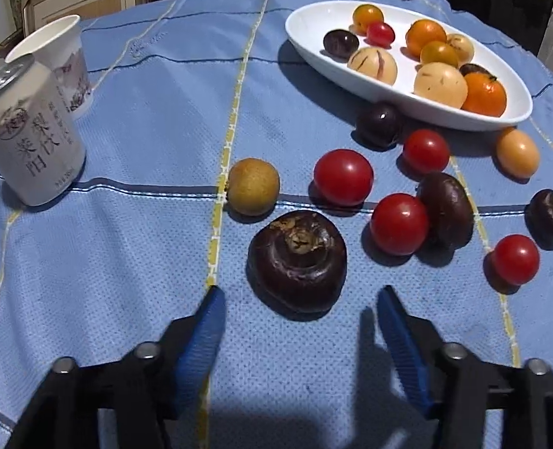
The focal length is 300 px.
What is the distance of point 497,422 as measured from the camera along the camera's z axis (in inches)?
3.74

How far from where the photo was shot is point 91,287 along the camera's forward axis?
13.6 centimetres

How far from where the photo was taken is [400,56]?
265mm

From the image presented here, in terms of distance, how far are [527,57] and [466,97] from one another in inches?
13.82

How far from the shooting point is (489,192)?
0.173m

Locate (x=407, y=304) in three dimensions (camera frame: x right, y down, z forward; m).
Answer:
(0.063, 0.040, 0.133)

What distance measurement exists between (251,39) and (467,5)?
2284mm

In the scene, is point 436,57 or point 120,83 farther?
point 120,83

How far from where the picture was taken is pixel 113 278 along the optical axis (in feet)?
0.463

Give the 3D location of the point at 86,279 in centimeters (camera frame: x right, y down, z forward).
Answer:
(-10.4, 3.0, 13.8)

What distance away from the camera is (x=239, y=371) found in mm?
119

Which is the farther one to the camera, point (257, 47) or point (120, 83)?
point (257, 47)

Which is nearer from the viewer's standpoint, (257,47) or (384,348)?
(384,348)

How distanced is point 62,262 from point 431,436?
212 millimetres

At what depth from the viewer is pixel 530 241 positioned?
12.3 cm

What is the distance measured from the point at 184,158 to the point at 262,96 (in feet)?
0.273

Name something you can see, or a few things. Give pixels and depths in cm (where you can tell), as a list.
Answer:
- white drink can [26, 134]
- large dark water chestnut [297, 261]
- white oval bowl [305, 22]: 25.8 cm
- yellow-brown fruit [253, 186]: 14.5 cm
- paper cup [54, 55]

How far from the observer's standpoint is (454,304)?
5.19 inches
